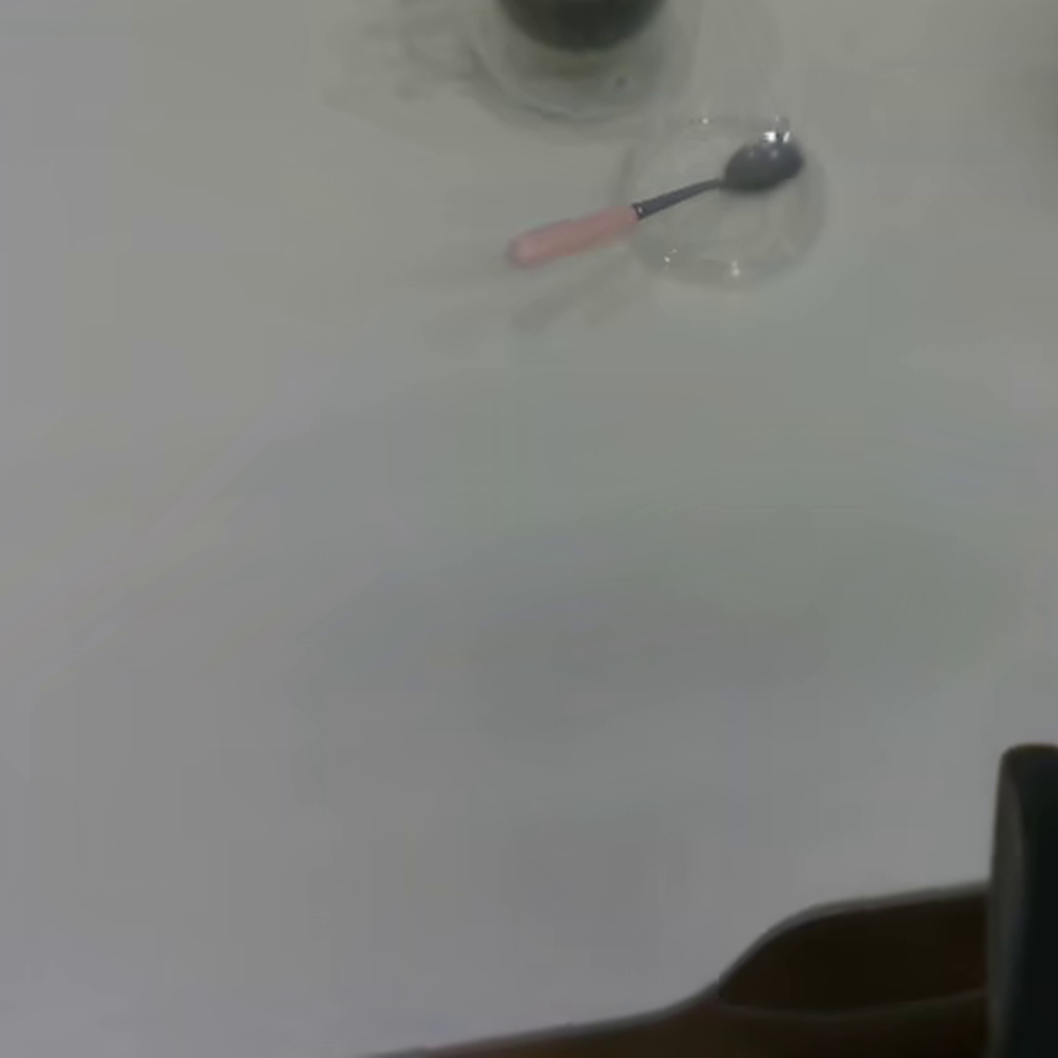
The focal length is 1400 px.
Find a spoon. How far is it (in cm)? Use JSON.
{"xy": [772, 159], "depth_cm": 60.2}
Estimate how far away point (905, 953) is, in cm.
46.3
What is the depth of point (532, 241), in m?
0.57
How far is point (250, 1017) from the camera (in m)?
0.45
